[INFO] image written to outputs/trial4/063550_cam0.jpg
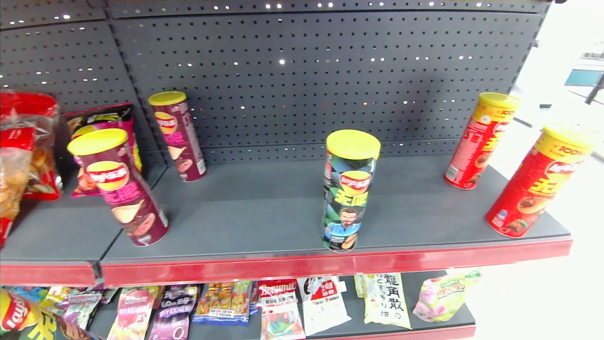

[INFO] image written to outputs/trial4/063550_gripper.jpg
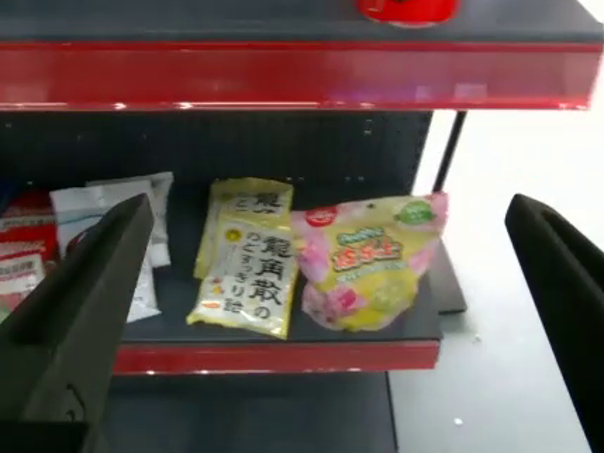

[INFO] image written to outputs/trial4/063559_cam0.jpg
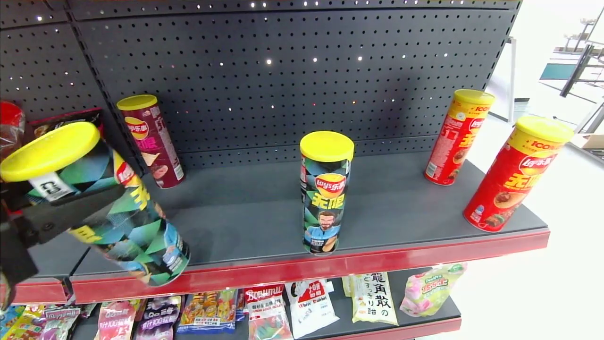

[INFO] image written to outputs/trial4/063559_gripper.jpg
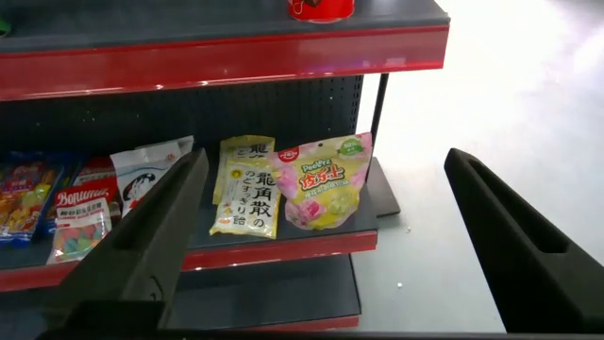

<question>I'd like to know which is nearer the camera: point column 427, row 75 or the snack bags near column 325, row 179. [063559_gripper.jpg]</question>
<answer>The snack bags near column 325, row 179</answer>
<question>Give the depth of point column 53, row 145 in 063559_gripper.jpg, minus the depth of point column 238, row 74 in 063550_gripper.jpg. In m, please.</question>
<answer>0.466 metres</answer>
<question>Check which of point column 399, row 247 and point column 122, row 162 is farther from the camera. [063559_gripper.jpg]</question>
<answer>Point column 399, row 247</answer>
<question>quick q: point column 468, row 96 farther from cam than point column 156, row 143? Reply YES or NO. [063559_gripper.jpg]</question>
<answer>YES</answer>
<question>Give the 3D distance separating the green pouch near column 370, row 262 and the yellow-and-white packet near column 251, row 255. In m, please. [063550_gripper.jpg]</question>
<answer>0.195 metres</answer>
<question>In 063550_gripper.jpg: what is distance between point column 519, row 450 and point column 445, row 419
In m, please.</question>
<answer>0.162 metres</answer>
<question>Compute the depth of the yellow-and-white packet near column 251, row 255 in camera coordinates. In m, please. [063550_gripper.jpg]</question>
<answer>0.665 metres</answer>
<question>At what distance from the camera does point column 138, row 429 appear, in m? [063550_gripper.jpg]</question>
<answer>0.896 metres</answer>
